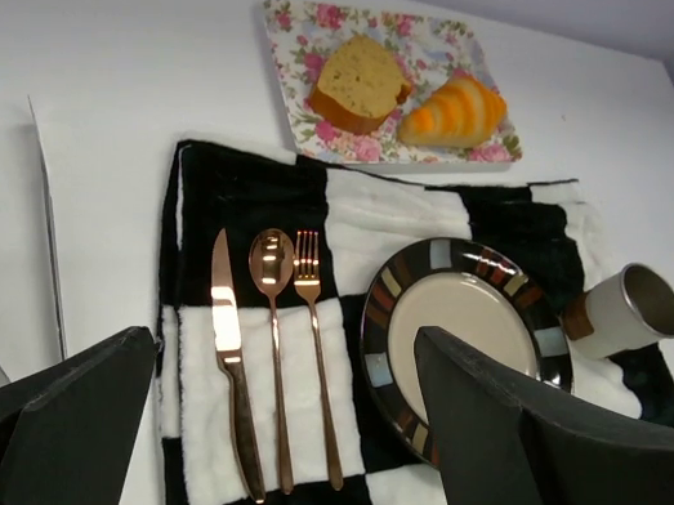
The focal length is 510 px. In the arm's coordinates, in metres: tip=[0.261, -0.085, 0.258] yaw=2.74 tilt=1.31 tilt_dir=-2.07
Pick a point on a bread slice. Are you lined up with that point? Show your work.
Bread slice: pixel (362, 84)
Spot straight below the gripper: (187, 429)
Error right in the image ≈ 0.153 m
Error up in the image ≈ 0.355 m
Image right, in the arm's axes = (cos(yaw), sin(yaw)) = (cos(2.74), sin(2.74)) = (-0.920, 0.391)
Image up, in the arm's axes = (-sin(yaw), cos(yaw)) = (-0.391, -0.920)
Move = error right * image right + error up * image up = 0.153 * (-0.920, 0.391) + 0.355 * (-0.391, -0.920) = (-0.280, -0.267) m
Target = tip + move = (0.261, -0.085) + (-0.280, -0.267) = (-0.019, -0.352) m
Length of the move = sqrt((-0.280)^2 + (-0.267)^2) = 0.387 m
Lined up (within 0.02 m)? 0.387 >= 0.02, so no
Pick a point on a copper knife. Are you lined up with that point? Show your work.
Copper knife: pixel (224, 307)
Spot straight below the gripper: (187, 429)
Error right in the image ≈ 0.023 m
Error up in the image ≈ 0.095 m
Image right, in the arm's axes = (cos(yaw), sin(yaw)) = (cos(2.74), sin(2.74)) = (-0.920, 0.391)
Image up, in the arm's axes = (-sin(yaw), cos(yaw)) = (-0.391, -0.920)
Move = error right * image right + error up * image up = 0.023 * (-0.920, 0.391) + 0.095 * (-0.391, -0.920) = (-0.058, -0.078) m
Target = tip + move = (0.261, -0.085) + (-0.058, -0.078) = (0.203, -0.163) m
Length of the move = sqrt((-0.058)^2 + (-0.078)^2) = 0.097 m
Lined up (within 0.02 m)? 0.097 >= 0.02, so no
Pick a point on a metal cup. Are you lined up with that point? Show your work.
Metal cup: pixel (634, 309)
Spot straight below the gripper: (187, 429)
Error right in the image ≈ 0.379 m
Error up in the image ≈ 0.107 m
Image right, in the arm's axes = (cos(yaw), sin(yaw)) = (cos(2.74), sin(2.74)) = (-0.920, 0.391)
Image up, in the arm's axes = (-sin(yaw), cos(yaw)) = (-0.391, -0.920)
Move = error right * image right + error up * image up = 0.379 * (-0.920, 0.391) + 0.107 * (-0.391, -0.920) = (-0.391, 0.050) m
Target = tip + move = (0.261, -0.085) + (-0.391, 0.050) = (-0.130, -0.035) m
Length of the move = sqrt((-0.391)^2 + 0.050^2) = 0.394 m
Lined up (within 0.02 m)? 0.394 >= 0.02, so no
